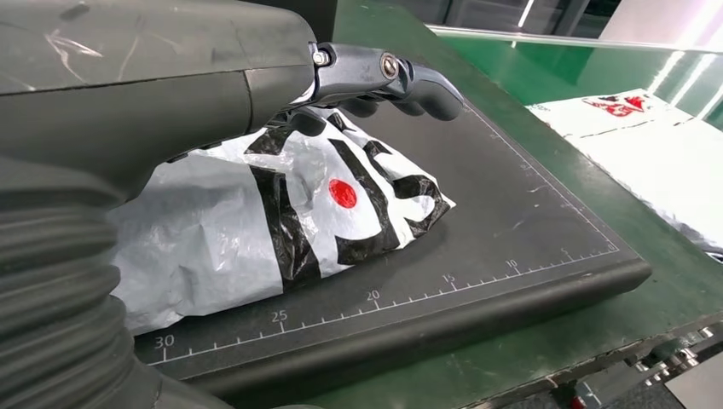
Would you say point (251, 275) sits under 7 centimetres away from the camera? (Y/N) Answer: N
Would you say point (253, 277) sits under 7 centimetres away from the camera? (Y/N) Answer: N
